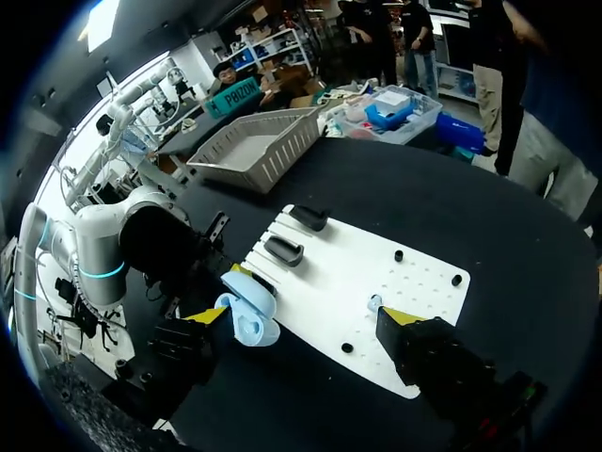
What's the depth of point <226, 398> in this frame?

Looks like 8 inches.

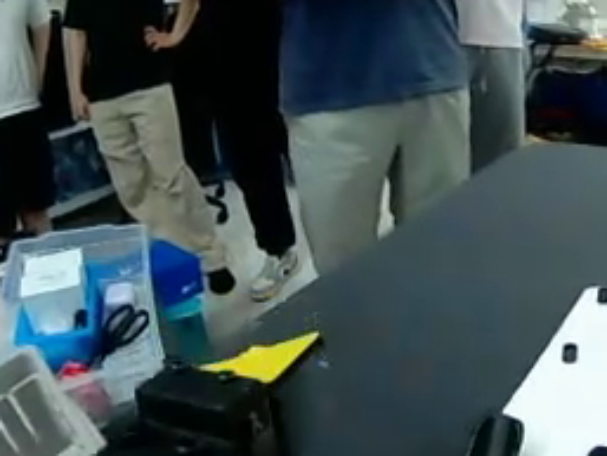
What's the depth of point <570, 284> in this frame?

Looks like 16 inches.

